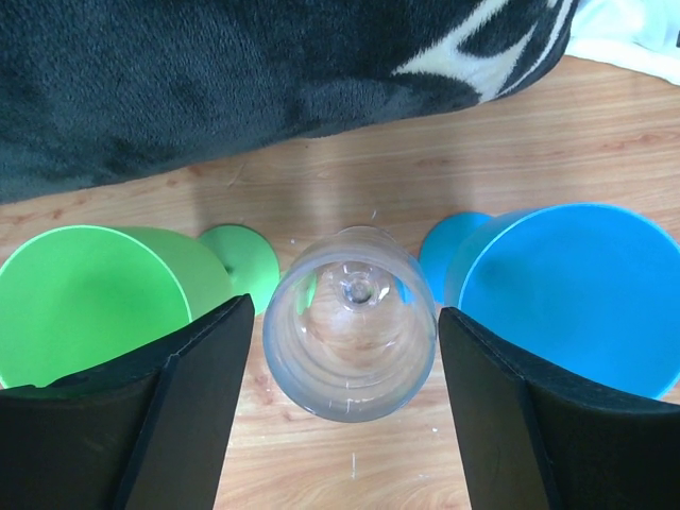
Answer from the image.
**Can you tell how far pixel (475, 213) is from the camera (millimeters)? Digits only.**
303

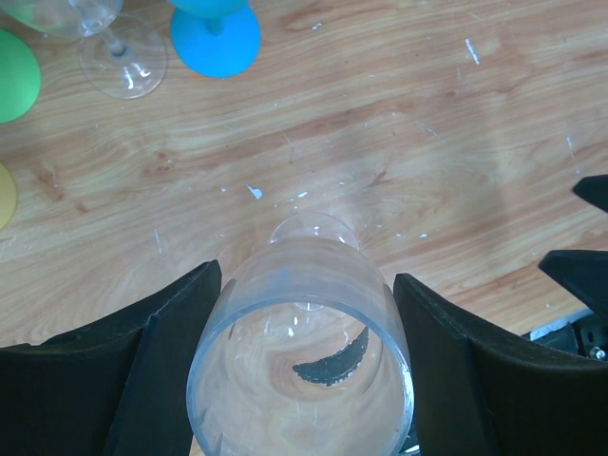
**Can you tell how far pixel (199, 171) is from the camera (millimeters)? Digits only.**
321

